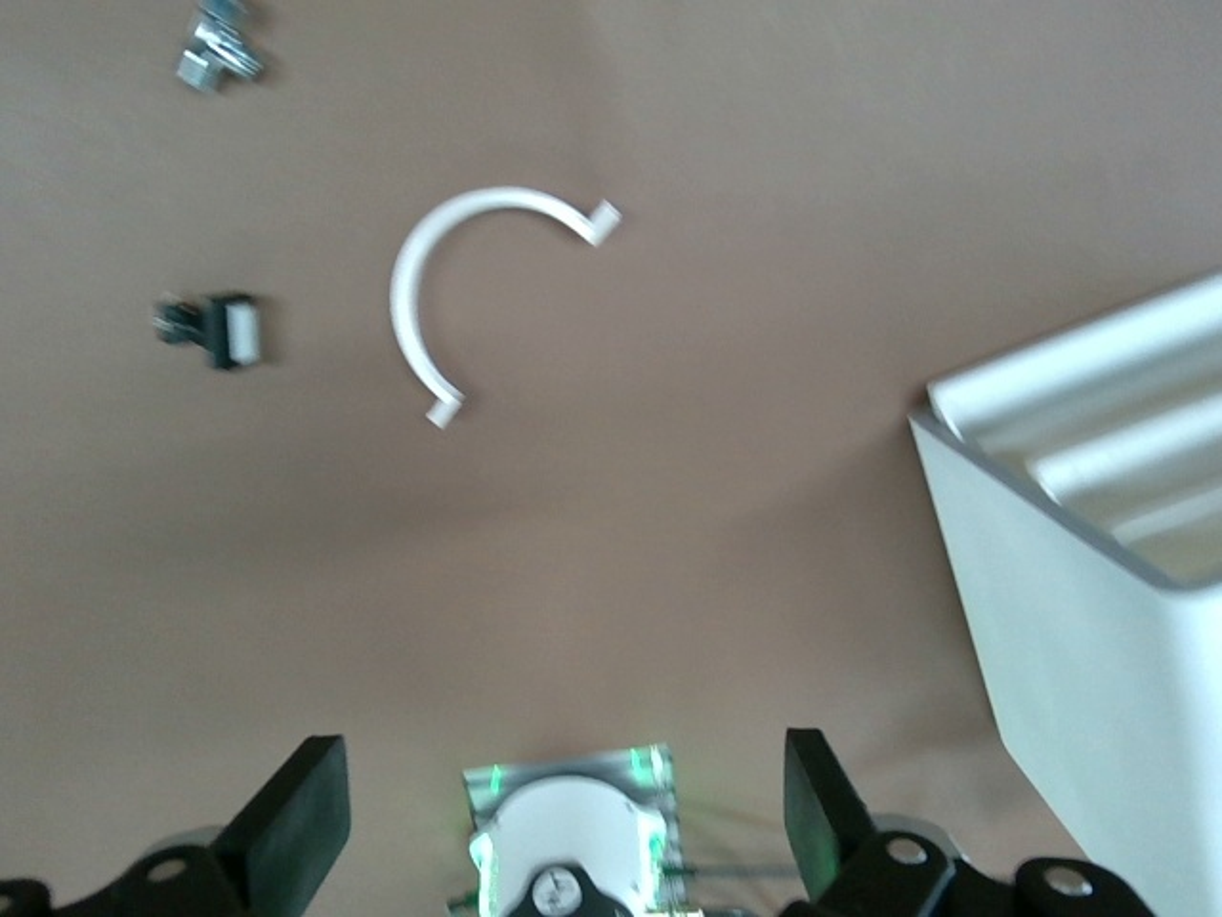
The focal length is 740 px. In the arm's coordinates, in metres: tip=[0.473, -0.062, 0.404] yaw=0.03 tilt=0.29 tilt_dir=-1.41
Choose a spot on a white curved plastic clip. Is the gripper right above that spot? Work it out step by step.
White curved plastic clip: pixel (468, 205)
Where the gripper would land: (579, 346)
Error right in the picture ≈ -0.071 m
Error up in the picture ≈ 0.100 m
Picture right, in the arm's axes = (cos(yaw), sin(yaw)) = (cos(0.03), sin(0.03)) = (1.000, 0.030)
Picture up, in the arm's axes = (-sin(yaw), cos(yaw)) = (-0.030, 1.000)
Move = error right × picture right + error up × picture up = -0.071 × (1.000, 0.030) + 0.100 × (-0.030, 1.000) = (-0.074, 0.098) m
Goal = tip + move = (0.473, -0.062) + (-0.074, 0.098) = (0.399, 0.036) m
Distance to move = √((-0.074)² + 0.098²) = 0.123 m
Lined up (within 0.02 m)? 0.123 ≥ 0.02, so no
